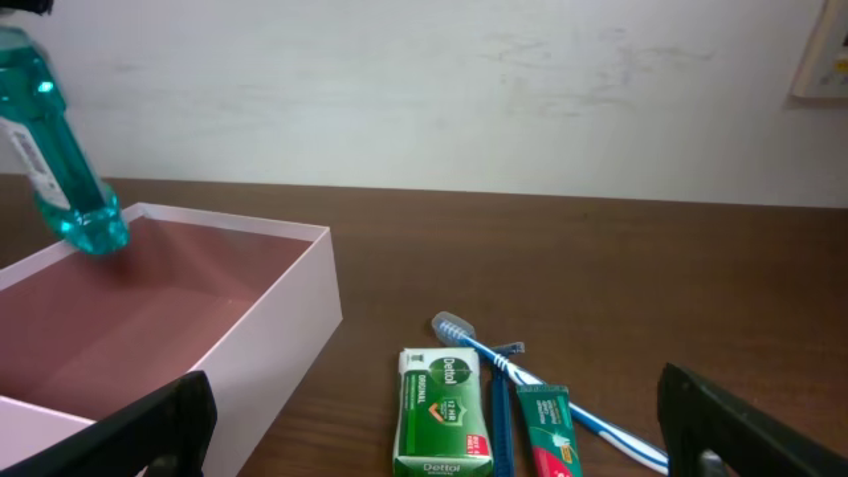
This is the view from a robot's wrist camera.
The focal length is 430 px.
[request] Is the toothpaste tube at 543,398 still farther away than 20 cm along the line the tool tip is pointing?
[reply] No.
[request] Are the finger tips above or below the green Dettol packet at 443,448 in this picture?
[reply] Above.
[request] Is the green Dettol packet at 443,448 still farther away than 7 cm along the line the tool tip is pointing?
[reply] Yes.
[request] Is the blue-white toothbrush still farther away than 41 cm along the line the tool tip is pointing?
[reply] No.
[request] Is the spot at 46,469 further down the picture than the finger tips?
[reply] Yes.
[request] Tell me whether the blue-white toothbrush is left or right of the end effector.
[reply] Right.
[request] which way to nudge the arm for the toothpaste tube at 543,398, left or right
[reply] Right.
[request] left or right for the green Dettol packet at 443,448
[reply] Right.
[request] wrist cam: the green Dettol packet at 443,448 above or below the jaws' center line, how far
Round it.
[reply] 13 cm down.
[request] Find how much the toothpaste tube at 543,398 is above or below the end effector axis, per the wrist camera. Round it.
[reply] 14 cm down.
